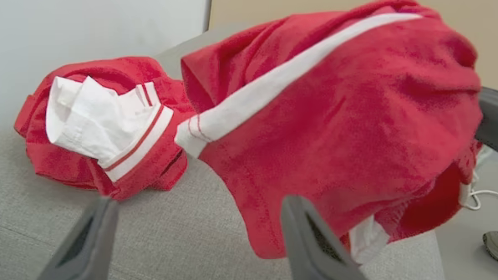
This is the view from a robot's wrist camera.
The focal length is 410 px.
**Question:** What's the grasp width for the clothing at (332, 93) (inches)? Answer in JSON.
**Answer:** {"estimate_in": 4.7}

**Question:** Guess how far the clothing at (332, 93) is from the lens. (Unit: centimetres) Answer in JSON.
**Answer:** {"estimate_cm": 16.1}

